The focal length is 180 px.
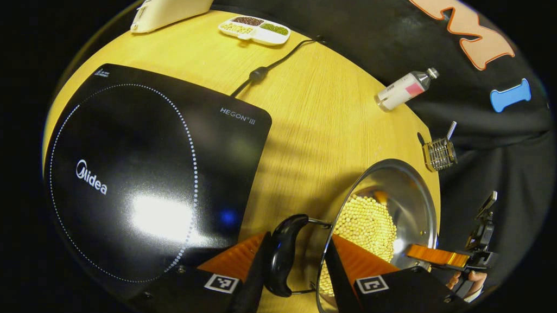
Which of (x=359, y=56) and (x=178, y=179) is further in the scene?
(x=359, y=56)

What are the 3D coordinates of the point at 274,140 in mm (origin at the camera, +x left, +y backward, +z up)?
(5, -224, 24)

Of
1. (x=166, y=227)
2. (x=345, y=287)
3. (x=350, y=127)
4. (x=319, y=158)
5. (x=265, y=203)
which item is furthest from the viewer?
(x=350, y=127)

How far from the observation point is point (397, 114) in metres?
0.423

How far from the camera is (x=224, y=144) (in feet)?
0.457

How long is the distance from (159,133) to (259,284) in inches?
5.69

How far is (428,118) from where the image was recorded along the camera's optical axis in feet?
1.655

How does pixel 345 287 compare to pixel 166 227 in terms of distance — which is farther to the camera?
pixel 166 227

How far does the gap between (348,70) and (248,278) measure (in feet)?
1.668

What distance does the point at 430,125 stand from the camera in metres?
0.527

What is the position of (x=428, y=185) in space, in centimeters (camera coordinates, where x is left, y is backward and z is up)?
(-45.5, -38.1, -9.8)

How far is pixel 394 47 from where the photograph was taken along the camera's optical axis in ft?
1.050

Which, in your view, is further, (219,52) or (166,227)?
(219,52)

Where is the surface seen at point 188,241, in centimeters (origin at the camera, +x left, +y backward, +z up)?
(7.0, -10.2, -6.9)

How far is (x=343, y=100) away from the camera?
0.324m

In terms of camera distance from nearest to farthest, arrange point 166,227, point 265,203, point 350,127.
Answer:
point 166,227 < point 265,203 < point 350,127

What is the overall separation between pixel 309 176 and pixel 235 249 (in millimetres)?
148

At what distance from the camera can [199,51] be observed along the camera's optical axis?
0.754 ft

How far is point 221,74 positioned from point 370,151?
304mm

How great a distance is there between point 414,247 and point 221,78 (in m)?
0.455

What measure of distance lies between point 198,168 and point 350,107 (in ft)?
1.033

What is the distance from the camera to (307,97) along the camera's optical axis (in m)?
0.280

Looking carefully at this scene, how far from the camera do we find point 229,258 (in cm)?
8.9
